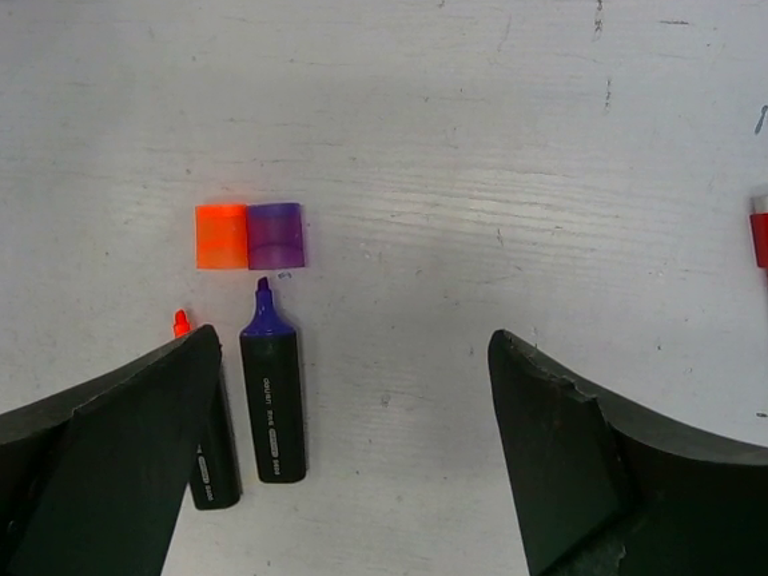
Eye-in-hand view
Going straight from the purple marker at pixel column 269, row 340 to the purple cap at pixel column 274, row 223 covers 5 centimeters.
The real-world length of the purple marker at pixel column 269, row 340 comes to approximately 10 centimeters.
The span of the purple marker at pixel column 269, row 340 from edge to edge is 3 centimeters.
